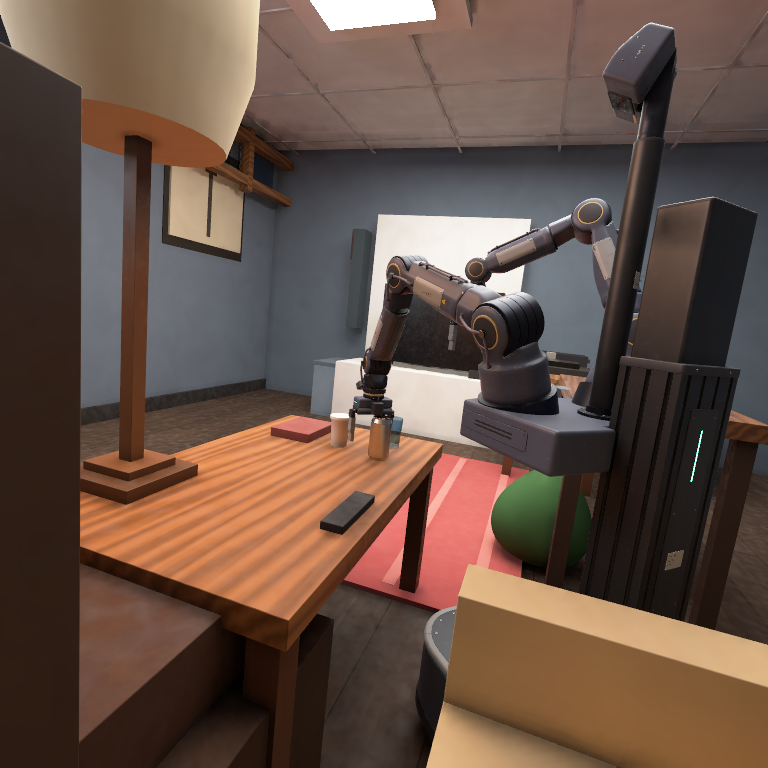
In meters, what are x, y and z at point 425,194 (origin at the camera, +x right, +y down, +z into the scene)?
(0.419, -1.912, 4.511)

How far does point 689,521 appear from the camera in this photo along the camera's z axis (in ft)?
2.565

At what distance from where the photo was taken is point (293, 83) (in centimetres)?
346.3

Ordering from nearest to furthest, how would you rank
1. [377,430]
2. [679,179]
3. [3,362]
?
[3,362]
[377,430]
[679,179]

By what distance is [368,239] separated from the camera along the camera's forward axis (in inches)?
182.18

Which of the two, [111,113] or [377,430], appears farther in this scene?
[377,430]

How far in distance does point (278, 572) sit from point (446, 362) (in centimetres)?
337.9

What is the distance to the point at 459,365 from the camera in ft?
12.963

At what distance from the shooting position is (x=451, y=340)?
1.290 meters

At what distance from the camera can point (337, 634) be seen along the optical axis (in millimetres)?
1403

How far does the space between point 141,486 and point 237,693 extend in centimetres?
44.9

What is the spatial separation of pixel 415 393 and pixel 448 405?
1.002ft

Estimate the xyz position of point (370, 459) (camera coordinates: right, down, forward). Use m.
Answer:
(-0.041, 0.227, 1.342)

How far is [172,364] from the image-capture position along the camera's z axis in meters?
3.976

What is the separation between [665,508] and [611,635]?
9.83 inches

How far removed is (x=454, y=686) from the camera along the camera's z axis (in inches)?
26.81

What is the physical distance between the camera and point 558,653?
0.624 m

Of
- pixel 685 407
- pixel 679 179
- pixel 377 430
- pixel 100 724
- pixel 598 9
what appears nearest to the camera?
pixel 100 724

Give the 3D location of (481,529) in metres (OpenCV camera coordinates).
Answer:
(0.476, 0.710, 2.181)

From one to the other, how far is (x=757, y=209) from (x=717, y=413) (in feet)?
13.402

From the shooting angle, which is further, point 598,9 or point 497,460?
point 497,460

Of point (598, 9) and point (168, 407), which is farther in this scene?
point (168, 407)

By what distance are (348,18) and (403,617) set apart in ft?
9.715
